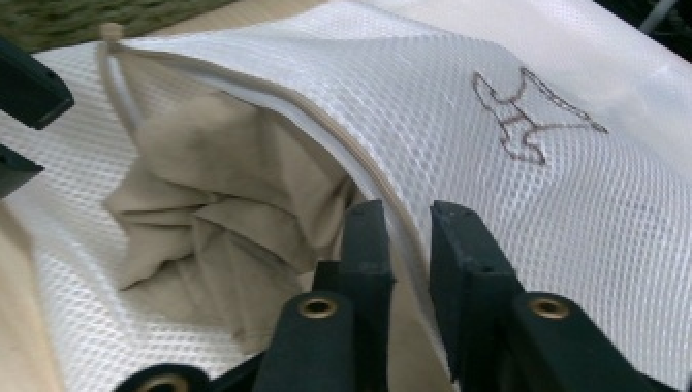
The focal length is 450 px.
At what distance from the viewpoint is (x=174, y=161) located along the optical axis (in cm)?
17.3

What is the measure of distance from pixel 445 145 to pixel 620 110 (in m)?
0.235

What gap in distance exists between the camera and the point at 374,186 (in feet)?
0.416

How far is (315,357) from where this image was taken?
6.1 cm

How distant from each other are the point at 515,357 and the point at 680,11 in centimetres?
197.6

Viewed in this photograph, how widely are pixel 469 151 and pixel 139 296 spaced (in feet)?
0.473

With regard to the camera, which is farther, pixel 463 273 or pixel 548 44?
pixel 548 44

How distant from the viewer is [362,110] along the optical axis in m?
0.139

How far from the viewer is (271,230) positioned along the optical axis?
0.183m

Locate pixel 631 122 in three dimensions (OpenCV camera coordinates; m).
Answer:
(0.205, -0.053, 0.312)

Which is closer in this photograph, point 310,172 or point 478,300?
point 478,300

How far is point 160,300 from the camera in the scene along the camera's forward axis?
0.186 metres

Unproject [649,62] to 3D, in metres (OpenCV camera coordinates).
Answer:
(0.252, -0.111, 0.362)

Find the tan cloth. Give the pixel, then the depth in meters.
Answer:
(209, 211), 0.181 meters

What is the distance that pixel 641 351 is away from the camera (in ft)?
0.578

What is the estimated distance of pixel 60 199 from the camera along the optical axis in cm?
21.2

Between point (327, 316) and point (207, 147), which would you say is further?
point (207, 147)

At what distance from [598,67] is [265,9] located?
0.259 meters
